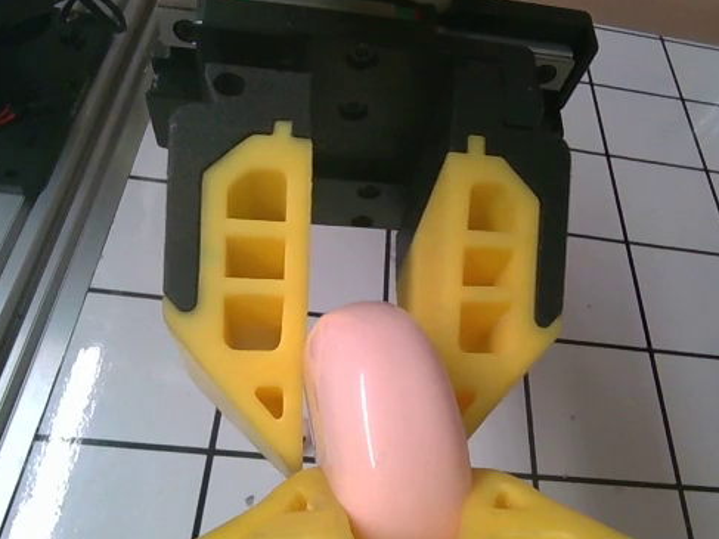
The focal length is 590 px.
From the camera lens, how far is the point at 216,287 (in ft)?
0.343

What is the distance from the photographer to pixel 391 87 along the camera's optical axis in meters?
0.132

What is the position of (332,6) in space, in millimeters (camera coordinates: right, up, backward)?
(-5, 56, -127)

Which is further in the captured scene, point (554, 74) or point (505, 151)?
point (554, 74)

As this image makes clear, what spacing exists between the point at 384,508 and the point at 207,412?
0.998 ft

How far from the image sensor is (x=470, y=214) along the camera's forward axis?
0.123 m

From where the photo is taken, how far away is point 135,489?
1.075ft

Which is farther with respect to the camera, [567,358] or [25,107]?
[25,107]

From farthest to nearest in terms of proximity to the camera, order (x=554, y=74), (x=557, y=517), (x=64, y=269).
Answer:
(x=64, y=269) > (x=554, y=74) > (x=557, y=517)

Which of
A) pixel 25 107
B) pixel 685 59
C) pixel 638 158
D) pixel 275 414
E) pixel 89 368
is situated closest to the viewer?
pixel 275 414

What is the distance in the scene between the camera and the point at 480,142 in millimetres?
119

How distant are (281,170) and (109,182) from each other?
37.7 centimetres

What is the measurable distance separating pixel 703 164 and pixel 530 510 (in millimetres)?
573

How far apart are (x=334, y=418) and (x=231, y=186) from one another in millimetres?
49

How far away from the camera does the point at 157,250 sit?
416 mm

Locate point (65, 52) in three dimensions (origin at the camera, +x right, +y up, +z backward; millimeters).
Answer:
(-234, 173, -484)

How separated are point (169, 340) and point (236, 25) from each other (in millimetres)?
294

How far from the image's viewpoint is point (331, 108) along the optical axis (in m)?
0.136

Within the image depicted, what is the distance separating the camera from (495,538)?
0.068 m

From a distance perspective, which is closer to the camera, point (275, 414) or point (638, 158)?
point (275, 414)

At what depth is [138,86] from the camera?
1.649ft

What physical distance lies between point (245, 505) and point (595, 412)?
0.236m

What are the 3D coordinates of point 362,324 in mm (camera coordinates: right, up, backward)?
(1, -8, -88)
